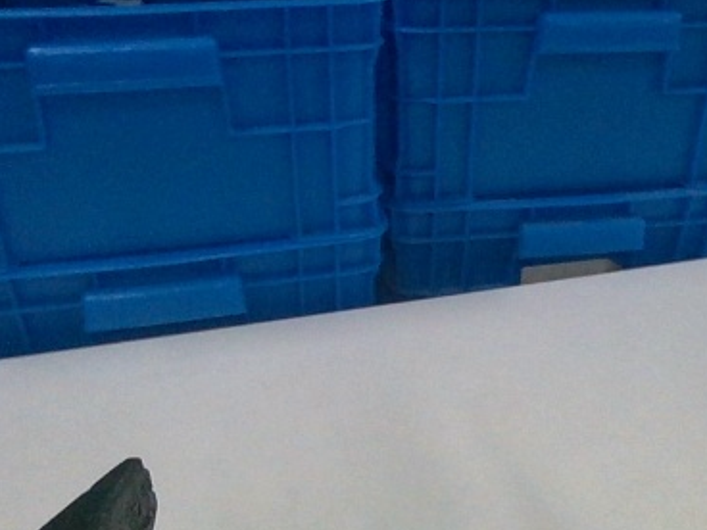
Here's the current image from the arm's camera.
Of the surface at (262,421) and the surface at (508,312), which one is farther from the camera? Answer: The surface at (508,312)
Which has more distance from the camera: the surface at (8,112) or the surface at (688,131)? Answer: The surface at (688,131)
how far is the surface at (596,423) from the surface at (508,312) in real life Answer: Approximately 127 millimetres
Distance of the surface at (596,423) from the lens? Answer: Approximately 434 millimetres
